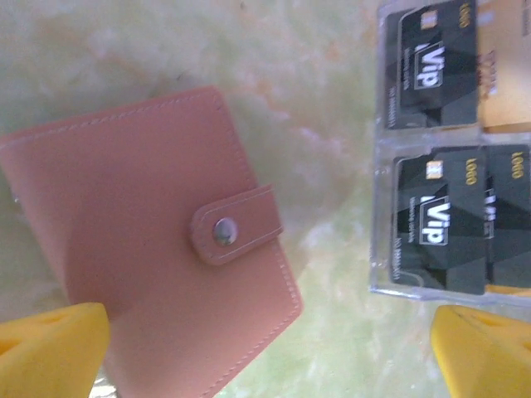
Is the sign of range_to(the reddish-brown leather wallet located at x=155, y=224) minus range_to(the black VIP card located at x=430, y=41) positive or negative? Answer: Negative.
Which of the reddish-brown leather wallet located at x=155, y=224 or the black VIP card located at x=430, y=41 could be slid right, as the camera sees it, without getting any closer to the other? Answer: The black VIP card.
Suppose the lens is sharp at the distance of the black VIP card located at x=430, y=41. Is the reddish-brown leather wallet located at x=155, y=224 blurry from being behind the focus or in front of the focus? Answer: In front of the focus.
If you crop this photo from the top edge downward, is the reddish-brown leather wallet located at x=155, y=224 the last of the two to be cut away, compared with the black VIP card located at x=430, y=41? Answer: Yes.
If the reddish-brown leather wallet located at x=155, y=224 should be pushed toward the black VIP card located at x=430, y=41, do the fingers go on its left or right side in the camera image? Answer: Left.
